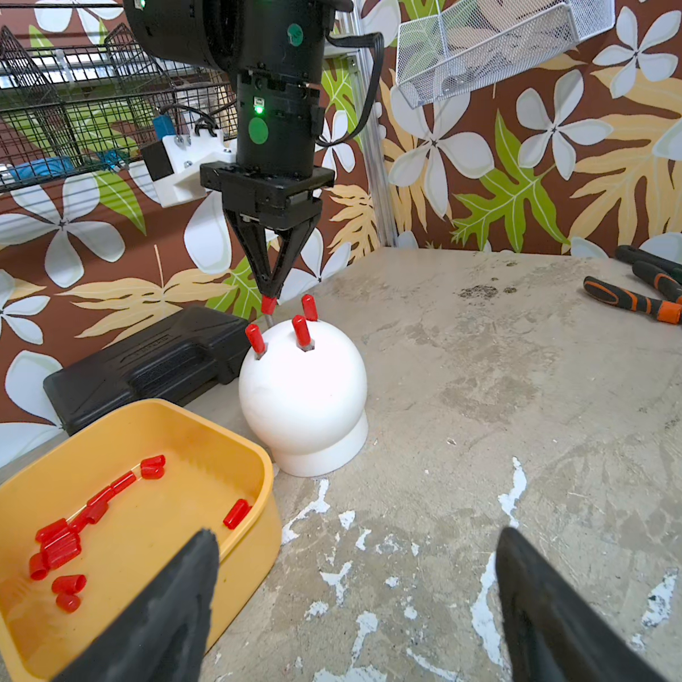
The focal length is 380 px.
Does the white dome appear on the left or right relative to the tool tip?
left
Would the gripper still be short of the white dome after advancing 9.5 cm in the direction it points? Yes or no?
yes
